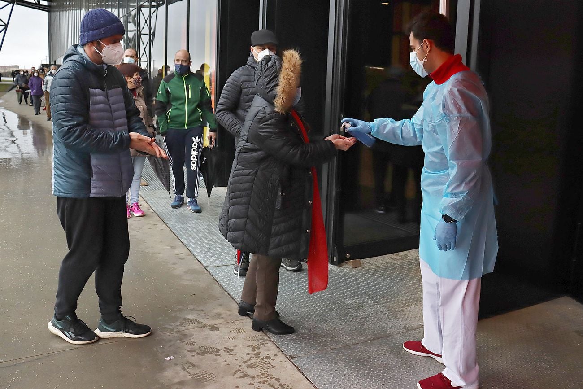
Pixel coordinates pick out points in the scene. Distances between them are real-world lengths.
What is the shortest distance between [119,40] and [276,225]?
1.29 meters

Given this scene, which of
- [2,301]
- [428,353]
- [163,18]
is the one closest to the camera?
[428,353]

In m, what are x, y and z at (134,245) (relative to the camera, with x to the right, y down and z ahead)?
(-1.41, 0.46, 4.79)

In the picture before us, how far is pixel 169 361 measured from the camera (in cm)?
281

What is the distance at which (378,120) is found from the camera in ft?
9.75

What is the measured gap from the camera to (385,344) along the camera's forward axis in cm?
308

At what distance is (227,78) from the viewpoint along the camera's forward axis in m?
6.55

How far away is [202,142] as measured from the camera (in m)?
6.10

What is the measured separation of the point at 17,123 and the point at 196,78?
13347mm

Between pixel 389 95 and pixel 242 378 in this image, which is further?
pixel 389 95

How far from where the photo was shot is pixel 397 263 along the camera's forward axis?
4551 mm

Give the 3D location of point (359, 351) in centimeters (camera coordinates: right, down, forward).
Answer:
(38, 88, 297)

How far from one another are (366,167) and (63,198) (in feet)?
8.09

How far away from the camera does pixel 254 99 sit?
303cm

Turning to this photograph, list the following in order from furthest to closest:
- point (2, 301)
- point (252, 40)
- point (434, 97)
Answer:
point (252, 40) > point (2, 301) > point (434, 97)

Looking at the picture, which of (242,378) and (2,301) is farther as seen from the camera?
(2,301)

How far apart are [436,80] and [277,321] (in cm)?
164

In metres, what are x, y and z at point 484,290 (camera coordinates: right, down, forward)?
(1.22, 0.61, 3.36)

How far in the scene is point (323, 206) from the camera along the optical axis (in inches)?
173

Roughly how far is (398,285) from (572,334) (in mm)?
1210

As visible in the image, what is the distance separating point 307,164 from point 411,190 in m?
2.14

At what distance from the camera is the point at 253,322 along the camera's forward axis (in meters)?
3.19

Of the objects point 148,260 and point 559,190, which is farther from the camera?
point 148,260
